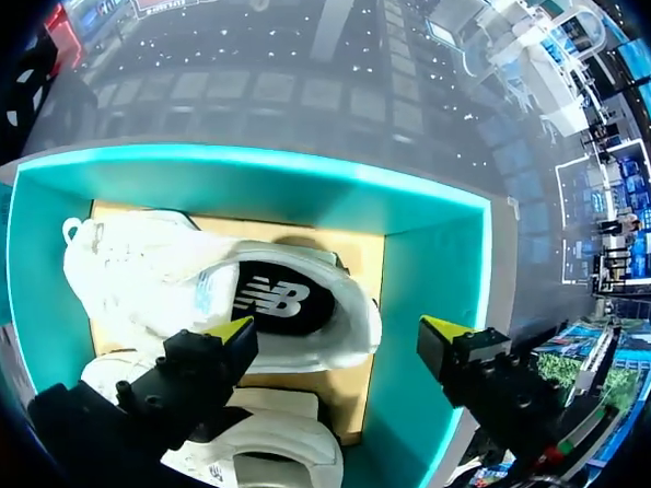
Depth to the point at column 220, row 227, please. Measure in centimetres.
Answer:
Roughly 21 cm.
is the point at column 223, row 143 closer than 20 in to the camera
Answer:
Yes.
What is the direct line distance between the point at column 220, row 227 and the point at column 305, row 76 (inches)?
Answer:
Roughly 8 in.
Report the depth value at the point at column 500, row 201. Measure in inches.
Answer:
Roughly 12 in.
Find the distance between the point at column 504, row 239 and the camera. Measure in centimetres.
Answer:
Roughly 30 cm.
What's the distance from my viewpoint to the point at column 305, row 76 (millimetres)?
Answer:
Roughly 239 mm.
